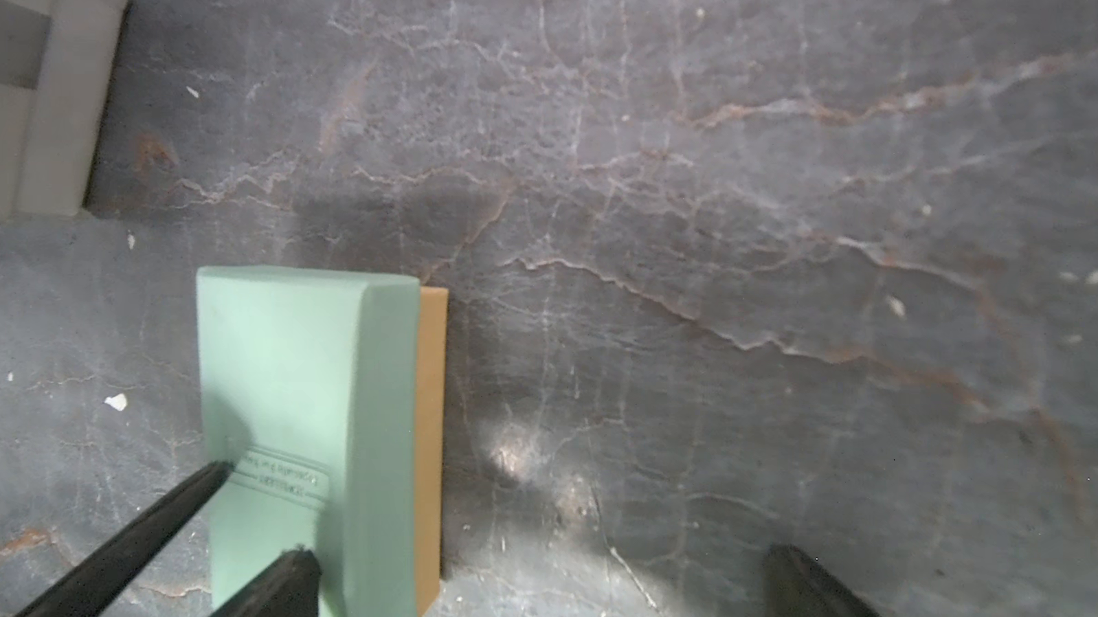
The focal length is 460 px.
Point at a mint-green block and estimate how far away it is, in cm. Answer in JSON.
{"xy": [307, 337], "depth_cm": 8.8}
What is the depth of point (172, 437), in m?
0.15
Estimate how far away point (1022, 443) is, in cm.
8.2
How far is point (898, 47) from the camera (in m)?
0.08
